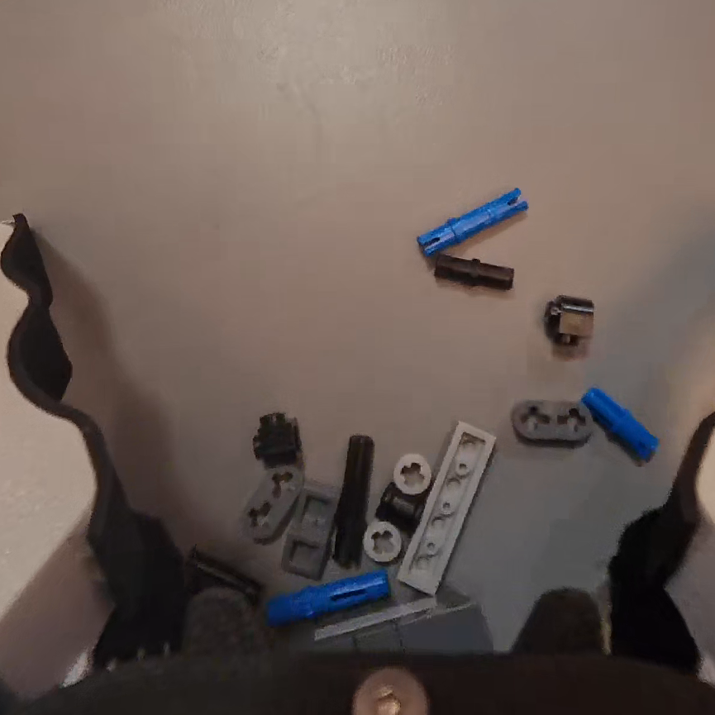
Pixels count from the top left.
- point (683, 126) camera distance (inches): 5.2
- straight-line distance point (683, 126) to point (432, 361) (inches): 2.9
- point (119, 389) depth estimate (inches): 5.7
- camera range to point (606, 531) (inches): 5.4
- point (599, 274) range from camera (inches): 5.3
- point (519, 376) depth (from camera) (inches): 5.4
